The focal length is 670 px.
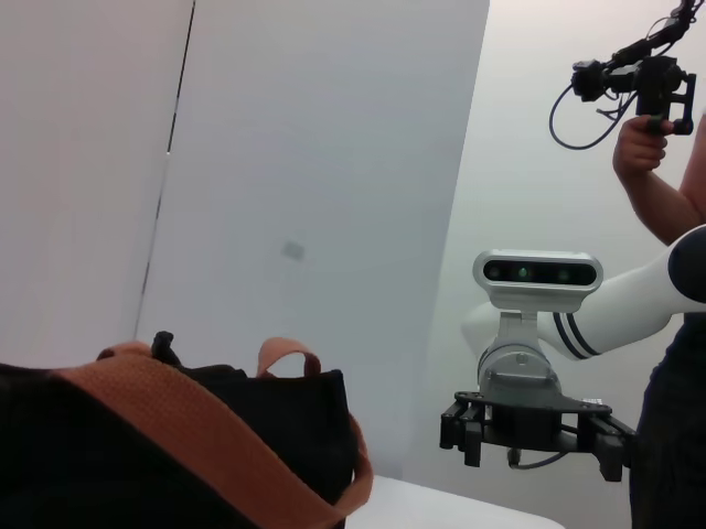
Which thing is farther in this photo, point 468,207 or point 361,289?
point 468,207

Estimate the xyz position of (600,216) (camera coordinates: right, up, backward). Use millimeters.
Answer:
(723, 145, -1920)

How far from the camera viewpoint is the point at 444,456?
201.8 cm

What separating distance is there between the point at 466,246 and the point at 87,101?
4.520ft

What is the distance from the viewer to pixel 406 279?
0.921m

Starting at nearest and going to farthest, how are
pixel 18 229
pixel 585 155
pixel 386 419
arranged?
pixel 18 229
pixel 386 419
pixel 585 155

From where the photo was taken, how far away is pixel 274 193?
932mm

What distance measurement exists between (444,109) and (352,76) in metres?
0.133

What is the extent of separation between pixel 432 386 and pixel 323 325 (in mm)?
1155

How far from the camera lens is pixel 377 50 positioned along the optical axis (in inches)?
36.20

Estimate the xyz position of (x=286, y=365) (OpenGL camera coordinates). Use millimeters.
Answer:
(-82, -136, -932)

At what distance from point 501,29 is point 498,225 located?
1.791ft

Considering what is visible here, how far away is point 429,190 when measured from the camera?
91.9 cm

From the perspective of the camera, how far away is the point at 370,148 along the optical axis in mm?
924

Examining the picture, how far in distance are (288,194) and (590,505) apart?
1.552m

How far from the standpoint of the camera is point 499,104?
1.911 m

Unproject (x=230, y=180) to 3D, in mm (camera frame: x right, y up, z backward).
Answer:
(-161, 122, -934)

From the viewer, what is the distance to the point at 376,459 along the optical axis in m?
0.906

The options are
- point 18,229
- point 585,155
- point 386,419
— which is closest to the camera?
point 18,229

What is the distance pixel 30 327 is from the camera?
0.741 metres

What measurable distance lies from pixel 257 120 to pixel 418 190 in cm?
24.2

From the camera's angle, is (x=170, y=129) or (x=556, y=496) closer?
(x=170, y=129)
